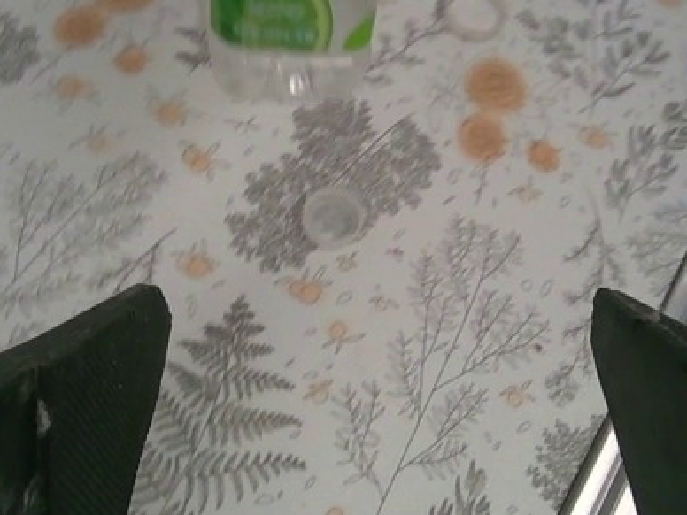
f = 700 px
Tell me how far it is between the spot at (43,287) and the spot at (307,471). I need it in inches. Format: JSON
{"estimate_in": 6.3}

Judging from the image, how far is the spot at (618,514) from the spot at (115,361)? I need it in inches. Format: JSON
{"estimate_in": 11.8}

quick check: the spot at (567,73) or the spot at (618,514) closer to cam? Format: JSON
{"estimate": "spot at (618,514)"}

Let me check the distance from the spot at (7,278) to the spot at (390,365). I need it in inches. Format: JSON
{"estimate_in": 7.8}

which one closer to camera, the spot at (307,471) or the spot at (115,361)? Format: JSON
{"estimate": "spot at (115,361)"}

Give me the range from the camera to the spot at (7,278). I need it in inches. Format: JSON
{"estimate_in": 13.9}

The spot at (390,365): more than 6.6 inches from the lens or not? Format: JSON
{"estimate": true}

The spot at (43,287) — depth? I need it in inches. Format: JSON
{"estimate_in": 13.9}

